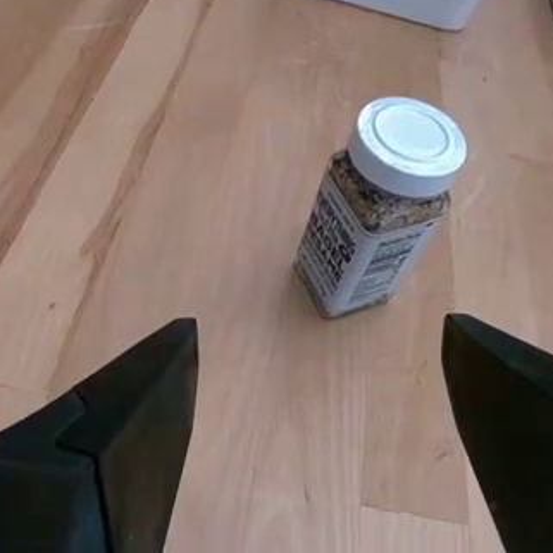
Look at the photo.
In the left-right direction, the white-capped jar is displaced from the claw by 3.7 centimeters to the right.
